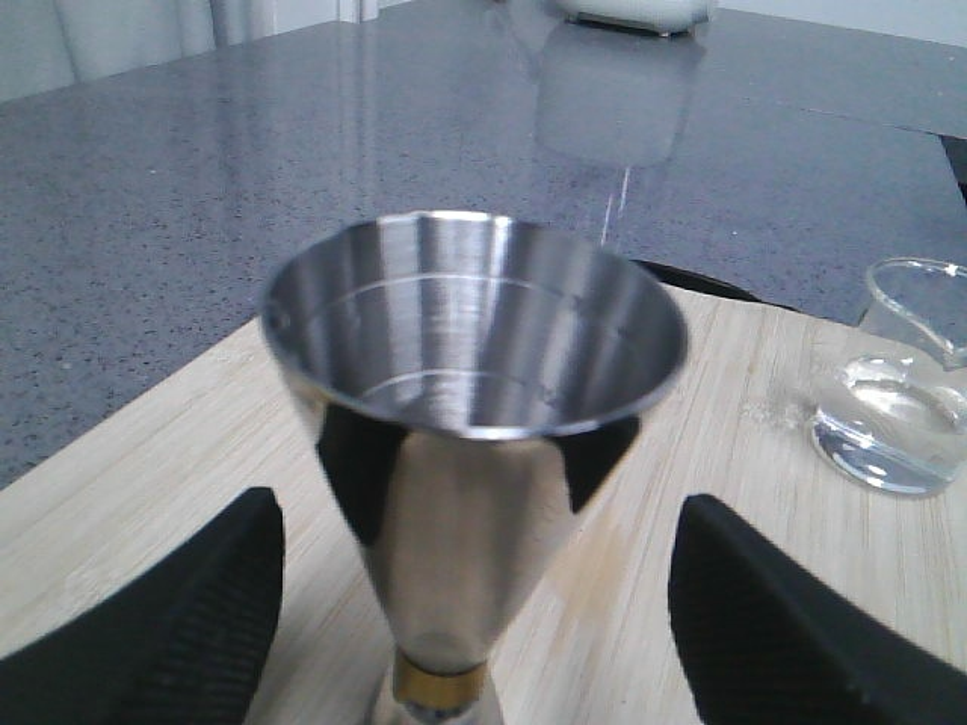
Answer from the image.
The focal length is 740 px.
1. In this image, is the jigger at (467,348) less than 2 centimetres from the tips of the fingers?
no
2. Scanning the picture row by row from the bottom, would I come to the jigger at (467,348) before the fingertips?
no
